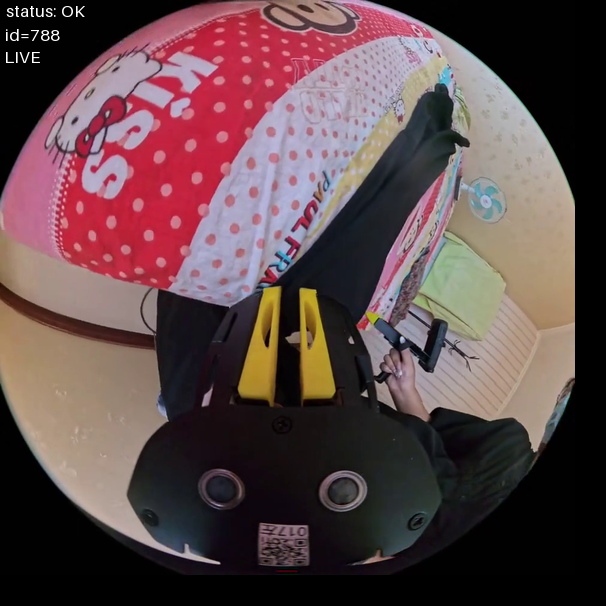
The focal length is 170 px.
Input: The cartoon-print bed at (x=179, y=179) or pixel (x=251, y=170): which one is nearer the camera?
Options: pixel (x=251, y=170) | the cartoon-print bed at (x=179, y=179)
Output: the cartoon-print bed at (x=179, y=179)
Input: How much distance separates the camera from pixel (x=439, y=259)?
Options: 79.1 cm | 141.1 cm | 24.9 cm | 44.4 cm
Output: 141.1 cm
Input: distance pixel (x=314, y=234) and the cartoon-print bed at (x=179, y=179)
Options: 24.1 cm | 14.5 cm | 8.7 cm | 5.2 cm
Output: 14.5 cm
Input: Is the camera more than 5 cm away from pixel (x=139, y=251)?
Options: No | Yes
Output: Yes
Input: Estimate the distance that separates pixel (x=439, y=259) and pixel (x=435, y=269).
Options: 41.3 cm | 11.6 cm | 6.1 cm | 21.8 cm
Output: 11.6 cm
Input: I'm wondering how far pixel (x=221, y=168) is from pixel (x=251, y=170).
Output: 2.3 cm
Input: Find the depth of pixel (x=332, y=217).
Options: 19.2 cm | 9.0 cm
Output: 19.2 cm
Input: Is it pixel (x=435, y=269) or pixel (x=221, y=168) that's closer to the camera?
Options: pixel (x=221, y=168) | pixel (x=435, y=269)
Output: pixel (x=221, y=168)
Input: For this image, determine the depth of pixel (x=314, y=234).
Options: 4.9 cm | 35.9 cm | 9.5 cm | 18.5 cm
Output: 18.5 cm
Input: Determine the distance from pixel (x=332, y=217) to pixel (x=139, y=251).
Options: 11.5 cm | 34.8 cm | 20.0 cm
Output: 20.0 cm
